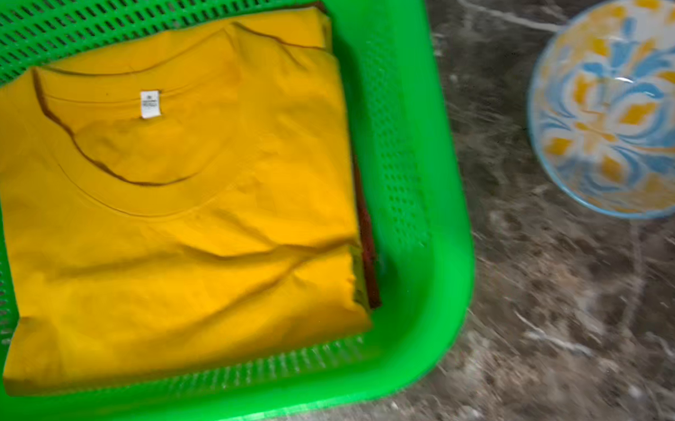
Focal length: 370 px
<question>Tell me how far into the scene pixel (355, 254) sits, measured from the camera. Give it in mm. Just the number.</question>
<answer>239</answer>
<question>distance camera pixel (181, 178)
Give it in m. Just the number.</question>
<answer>0.26</answer>
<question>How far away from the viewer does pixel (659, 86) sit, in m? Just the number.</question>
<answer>0.25</answer>
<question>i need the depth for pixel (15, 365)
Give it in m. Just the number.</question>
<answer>0.24</answer>
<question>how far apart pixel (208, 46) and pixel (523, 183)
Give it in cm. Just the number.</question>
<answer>24</answer>
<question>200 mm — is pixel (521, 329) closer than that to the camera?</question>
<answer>No.</answer>
